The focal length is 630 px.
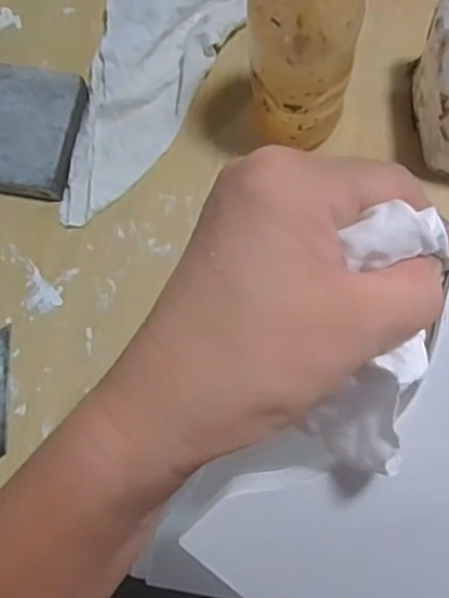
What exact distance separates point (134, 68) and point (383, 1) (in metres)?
0.221

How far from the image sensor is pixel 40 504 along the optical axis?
7.38 inches

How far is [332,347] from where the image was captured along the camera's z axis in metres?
0.170

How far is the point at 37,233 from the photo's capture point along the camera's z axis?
51.1cm

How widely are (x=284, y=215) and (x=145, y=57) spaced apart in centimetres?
40.4

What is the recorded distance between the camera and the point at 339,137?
0.510 meters

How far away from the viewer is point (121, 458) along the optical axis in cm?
17.7

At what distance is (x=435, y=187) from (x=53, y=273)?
1.013 feet

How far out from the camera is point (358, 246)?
0.591 feet

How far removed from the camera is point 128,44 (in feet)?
1.719

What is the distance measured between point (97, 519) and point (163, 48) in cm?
44.0

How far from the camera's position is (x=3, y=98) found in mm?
517

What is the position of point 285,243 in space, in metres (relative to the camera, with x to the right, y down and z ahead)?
(0.017, -0.015, 0.169)

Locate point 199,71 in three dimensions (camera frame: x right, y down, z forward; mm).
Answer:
(-18, -185, 524)

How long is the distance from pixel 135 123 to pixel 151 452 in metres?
0.400

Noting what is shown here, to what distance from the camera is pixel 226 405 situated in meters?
0.170

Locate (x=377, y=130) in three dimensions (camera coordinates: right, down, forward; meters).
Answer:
(0.127, -0.138, 0.507)

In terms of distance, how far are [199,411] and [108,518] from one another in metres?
0.043
